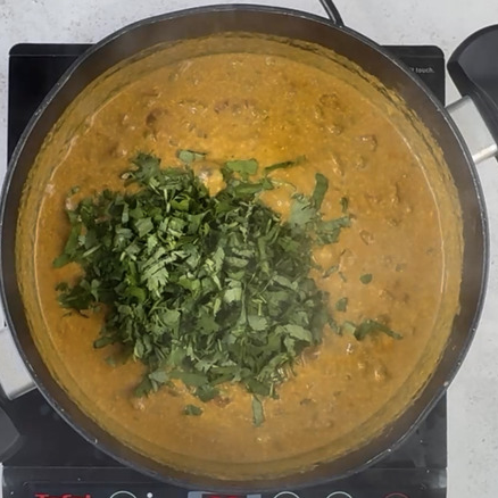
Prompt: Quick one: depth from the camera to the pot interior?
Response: 78.3 centimetres

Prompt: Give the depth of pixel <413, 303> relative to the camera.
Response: 78.9 centimetres

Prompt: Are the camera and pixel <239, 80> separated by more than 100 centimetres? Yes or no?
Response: No

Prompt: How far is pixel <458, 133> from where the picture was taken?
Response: 73.3 centimetres

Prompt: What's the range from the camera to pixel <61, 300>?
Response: 76.6 centimetres

